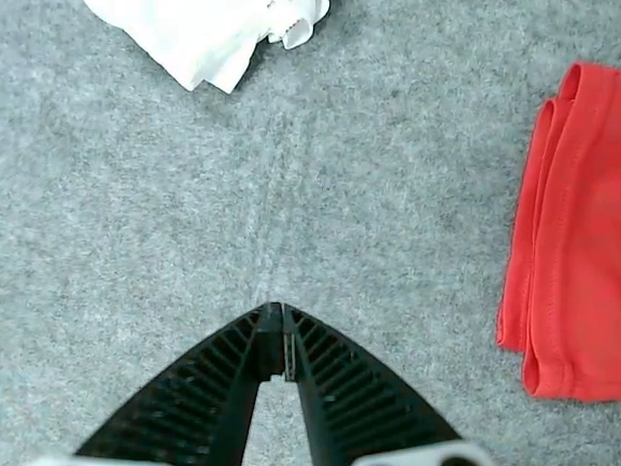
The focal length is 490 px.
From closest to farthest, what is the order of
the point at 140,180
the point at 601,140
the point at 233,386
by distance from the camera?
the point at 233,386 → the point at 601,140 → the point at 140,180

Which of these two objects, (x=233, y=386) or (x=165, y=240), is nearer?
(x=233, y=386)

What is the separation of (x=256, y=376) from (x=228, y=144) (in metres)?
0.159

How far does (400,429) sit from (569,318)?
17.6 centimetres

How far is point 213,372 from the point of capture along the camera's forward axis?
0.337ft

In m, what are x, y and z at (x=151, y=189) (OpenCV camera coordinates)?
(-0.084, -0.023, 0.256)

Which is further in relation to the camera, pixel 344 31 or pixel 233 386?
pixel 344 31

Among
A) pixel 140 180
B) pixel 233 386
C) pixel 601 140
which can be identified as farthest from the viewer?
pixel 140 180

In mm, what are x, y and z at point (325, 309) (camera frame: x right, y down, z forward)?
(8, 40, 254)

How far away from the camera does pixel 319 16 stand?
0.772 feet

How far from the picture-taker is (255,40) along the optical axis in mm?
233

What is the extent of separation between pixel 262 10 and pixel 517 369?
213 mm

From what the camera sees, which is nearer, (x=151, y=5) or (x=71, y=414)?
(x=151, y=5)

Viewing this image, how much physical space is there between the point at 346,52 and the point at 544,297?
151 mm

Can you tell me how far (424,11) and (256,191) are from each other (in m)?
0.121

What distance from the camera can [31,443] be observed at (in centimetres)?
27.1

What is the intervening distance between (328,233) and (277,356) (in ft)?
0.443

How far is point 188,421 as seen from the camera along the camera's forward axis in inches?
3.50

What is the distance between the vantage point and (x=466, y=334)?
249 millimetres

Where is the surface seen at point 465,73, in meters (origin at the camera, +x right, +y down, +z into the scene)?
(0.076, -0.078, 0.243)

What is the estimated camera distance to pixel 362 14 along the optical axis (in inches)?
9.61

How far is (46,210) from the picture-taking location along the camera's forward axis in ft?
0.857

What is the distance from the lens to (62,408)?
0.269m
